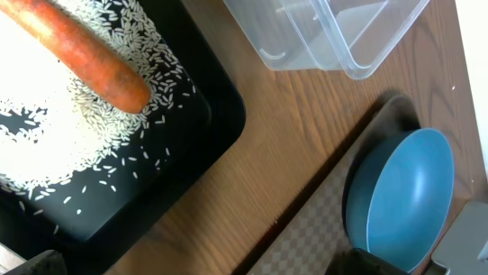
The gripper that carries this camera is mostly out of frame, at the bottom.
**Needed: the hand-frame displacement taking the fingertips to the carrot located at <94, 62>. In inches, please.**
left 2.7 in, up 1.9 in, forward 4.9 in

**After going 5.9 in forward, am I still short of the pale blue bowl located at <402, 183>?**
yes

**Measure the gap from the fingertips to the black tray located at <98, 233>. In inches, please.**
6.4 in

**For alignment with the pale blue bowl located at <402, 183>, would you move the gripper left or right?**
right

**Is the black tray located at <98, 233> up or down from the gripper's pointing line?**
down

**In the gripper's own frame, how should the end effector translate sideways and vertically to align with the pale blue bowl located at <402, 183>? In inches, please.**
right 11.5 in, down 5.6 in

